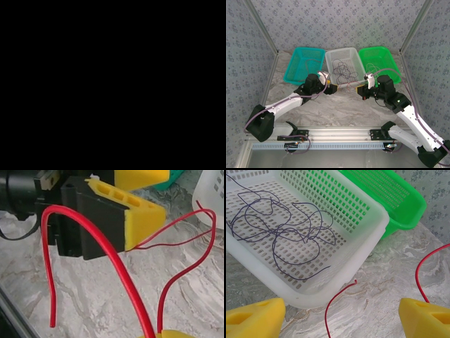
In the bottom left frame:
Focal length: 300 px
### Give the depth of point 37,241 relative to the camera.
Its depth is about 24.0 in.

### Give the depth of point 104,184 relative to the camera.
Its depth is about 8.6 in.

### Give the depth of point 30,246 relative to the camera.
Its depth is about 24.2 in.

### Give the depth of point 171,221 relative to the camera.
Its depth is about 17.5 in.

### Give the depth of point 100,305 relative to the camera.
Its depth is about 17.7 in.

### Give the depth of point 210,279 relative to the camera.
Its depth is about 14.5 in.

